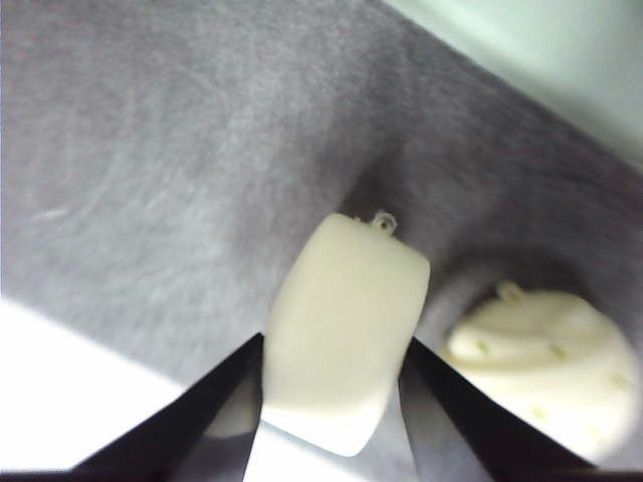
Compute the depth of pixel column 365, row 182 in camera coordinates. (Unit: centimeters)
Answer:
approximately 13.9 cm
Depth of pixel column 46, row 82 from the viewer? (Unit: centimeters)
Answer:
approximately 13.6 cm
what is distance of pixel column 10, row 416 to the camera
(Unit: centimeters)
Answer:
approximately 18.3 cm
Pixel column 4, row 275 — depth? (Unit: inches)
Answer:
approximately 6.3 in
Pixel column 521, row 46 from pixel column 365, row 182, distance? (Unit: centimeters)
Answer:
approximately 5.6 cm
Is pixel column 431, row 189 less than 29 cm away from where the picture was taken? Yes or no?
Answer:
yes
